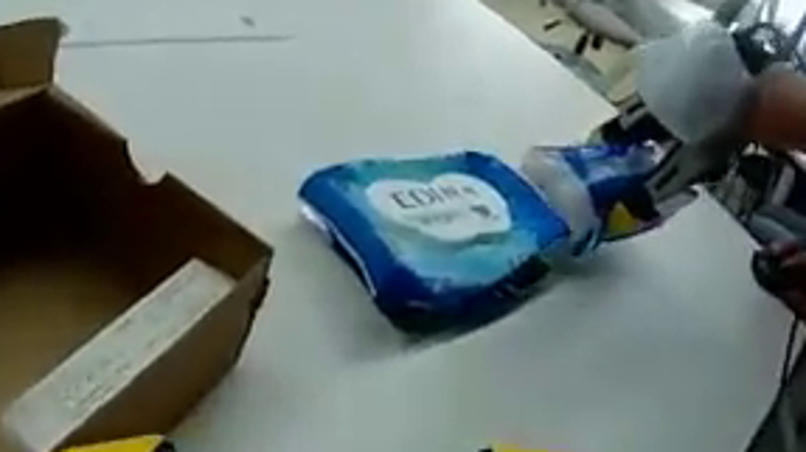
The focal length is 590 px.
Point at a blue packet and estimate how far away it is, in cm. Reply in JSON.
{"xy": [447, 237], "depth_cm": 35.6}
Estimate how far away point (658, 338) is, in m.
0.405
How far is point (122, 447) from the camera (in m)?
0.097
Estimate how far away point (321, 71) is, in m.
0.568
